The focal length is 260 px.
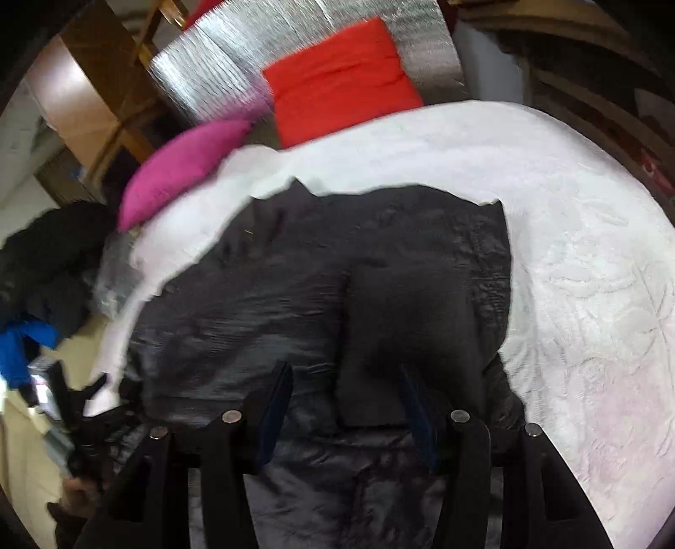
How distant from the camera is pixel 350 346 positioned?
0.475ft

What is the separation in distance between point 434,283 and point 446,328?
0.030 meters

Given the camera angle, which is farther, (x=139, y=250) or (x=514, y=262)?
(x=139, y=250)

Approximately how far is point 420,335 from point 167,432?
127mm

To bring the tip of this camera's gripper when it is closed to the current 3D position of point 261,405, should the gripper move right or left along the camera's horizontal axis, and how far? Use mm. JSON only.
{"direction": "left", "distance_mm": 29}

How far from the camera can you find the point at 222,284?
246 mm

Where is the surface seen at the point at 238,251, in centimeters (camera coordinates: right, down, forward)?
(-13.0, -5.7, 30.5)

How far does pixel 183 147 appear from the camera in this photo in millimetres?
469

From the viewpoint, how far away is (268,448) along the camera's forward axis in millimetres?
73

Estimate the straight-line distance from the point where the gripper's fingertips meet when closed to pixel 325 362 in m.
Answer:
0.019

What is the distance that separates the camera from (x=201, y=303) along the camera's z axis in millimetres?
241

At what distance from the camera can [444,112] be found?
0.386 m

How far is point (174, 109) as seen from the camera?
0.647m

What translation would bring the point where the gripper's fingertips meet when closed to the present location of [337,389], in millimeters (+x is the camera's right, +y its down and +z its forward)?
(-3, 13, 5)

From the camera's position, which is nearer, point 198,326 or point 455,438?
point 455,438

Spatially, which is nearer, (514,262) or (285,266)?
(514,262)

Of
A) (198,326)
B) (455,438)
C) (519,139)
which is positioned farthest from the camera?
(519,139)

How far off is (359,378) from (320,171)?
0.356 metres

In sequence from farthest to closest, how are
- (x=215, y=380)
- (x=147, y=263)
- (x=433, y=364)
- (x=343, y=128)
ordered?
1. (x=147, y=263)
2. (x=343, y=128)
3. (x=215, y=380)
4. (x=433, y=364)

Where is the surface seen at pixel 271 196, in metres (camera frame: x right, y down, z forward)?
(-0.107, -0.155, 0.368)

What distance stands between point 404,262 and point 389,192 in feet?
0.357

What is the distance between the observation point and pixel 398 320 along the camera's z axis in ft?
0.471

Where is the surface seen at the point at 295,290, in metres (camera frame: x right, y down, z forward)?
(-0.033, -0.005, 0.185)

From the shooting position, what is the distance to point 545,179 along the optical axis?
0.197 meters

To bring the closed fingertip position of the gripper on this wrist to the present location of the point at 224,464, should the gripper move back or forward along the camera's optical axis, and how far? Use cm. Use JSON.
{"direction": "back", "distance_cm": 7.6}

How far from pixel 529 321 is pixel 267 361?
0.591 feet

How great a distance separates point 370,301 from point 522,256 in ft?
0.439
